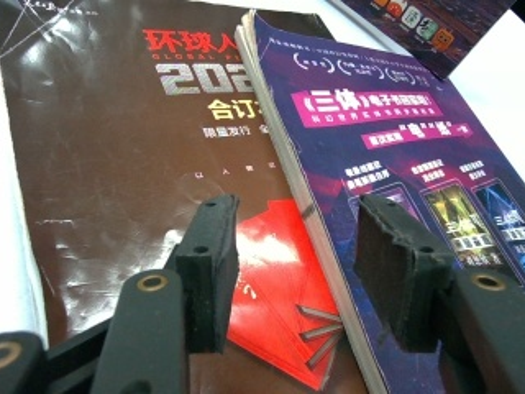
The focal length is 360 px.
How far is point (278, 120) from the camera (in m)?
0.184
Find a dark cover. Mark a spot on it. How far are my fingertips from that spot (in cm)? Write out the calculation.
Where the fingertips would meet: at (298, 220), depth ≈ 11.4 cm
Dark cover: at (140, 128), depth ≈ 16.1 cm
Ahead = object depth - fingertip depth = 16.1 - 11.4 = 4.7 cm
Right of the fingertips ≈ -6.8 cm
Down from the fingertips ≈ -3.8 cm
Straight-line distance = √(ahead² + right² + down²) = √(4.7² + (-6.8)² + (-3.8)²) = 9.1 cm
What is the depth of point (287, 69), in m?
0.208
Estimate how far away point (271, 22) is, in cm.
25.0
